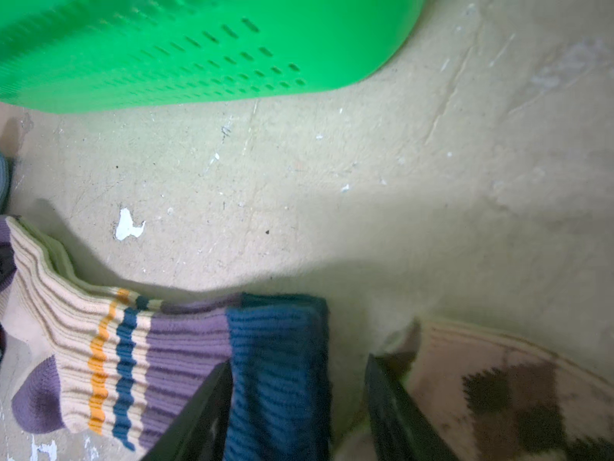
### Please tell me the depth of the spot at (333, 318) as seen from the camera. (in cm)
10.8

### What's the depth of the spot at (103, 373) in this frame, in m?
0.141

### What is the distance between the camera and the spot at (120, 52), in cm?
8.9

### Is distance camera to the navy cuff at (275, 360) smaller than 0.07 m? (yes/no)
No

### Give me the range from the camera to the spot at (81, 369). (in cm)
14.7

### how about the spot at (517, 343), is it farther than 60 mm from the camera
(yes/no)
Yes

